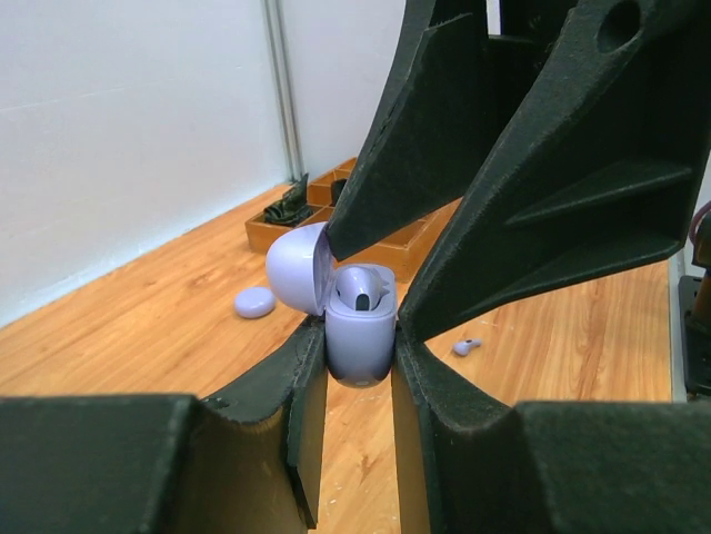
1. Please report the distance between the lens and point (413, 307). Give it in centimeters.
Maybe 11 cm.
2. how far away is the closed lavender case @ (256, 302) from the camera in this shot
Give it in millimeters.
The camera is 516 mm from the closed lavender case @ (256, 302).
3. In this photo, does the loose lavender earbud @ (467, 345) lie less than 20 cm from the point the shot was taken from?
nope
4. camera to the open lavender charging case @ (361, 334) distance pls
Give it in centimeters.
It's about 11 cm away.
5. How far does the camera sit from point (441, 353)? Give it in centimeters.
Its depth is about 44 cm.
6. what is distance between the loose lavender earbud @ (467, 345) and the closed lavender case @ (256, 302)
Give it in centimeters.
It comes to 25 cm.
